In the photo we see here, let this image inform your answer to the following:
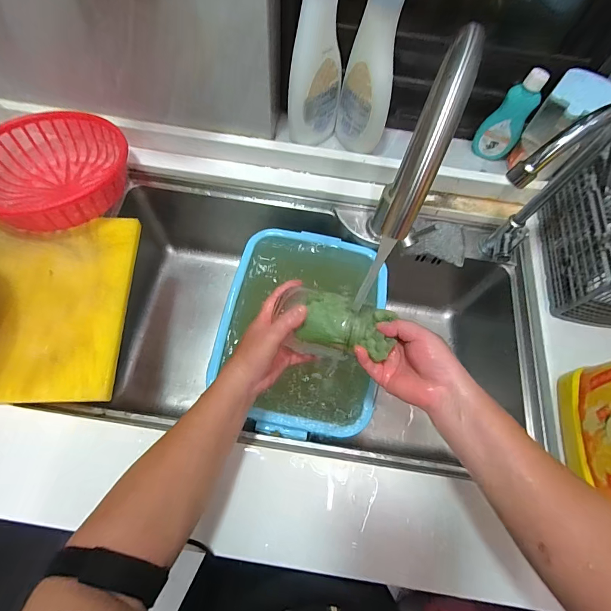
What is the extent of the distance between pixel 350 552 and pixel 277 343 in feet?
0.84

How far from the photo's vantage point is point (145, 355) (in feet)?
2.33

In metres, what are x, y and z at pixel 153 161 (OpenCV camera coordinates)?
(-0.277, -0.261, 0.626)

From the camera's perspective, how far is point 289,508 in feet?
1.37

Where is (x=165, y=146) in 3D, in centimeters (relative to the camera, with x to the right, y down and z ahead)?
(-24.9, -28.2, 61.0)

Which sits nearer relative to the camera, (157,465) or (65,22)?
(157,465)

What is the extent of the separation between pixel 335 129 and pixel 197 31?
0.26 m

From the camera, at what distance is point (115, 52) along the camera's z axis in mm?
497

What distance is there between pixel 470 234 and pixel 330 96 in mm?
340

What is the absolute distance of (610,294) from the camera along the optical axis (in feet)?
1.53

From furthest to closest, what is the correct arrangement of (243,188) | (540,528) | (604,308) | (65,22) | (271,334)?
(243,188) → (604,308) → (65,22) → (271,334) → (540,528)

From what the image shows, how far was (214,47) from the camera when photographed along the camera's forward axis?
0.47 m

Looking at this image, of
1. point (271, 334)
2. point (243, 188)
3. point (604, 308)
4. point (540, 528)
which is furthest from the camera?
point (243, 188)

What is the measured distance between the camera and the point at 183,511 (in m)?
0.31

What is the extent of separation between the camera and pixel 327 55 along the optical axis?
0.48 m

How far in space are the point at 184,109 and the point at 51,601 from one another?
0.61 m

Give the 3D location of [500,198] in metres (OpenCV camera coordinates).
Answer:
(0.350, -0.193, 0.631)

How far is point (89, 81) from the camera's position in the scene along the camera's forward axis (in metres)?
0.54

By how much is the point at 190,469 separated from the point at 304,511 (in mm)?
166

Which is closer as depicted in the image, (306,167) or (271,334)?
(271,334)

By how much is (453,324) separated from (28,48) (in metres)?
0.89

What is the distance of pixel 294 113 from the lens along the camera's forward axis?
54.7 centimetres

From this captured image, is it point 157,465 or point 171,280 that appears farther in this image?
point 171,280
